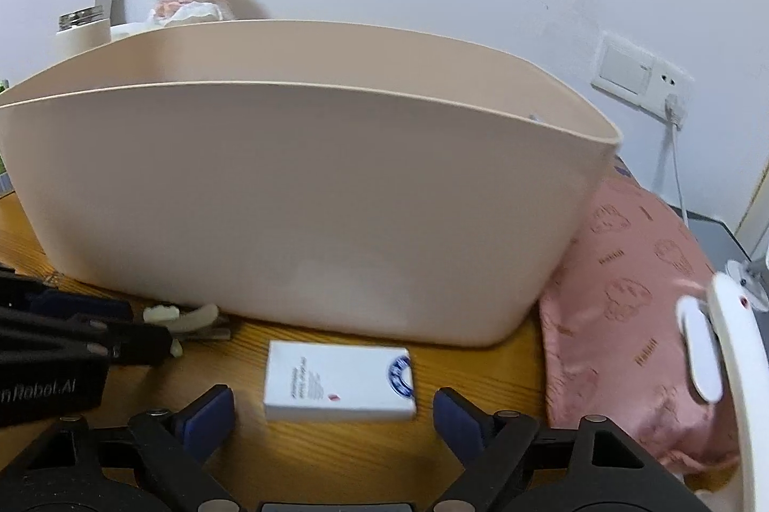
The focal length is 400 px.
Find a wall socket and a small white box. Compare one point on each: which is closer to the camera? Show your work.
Wall socket: pixel (641, 76), depth ≈ 37.2 cm
Small white box: pixel (339, 381), depth ≈ 15.3 cm
Compare the depths: 15.3 < 37.2
Answer: small white box
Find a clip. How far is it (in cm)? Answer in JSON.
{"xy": [186, 319], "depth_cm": 16.5}
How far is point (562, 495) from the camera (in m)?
0.06
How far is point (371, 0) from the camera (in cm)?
43.2
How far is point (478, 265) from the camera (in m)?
0.14
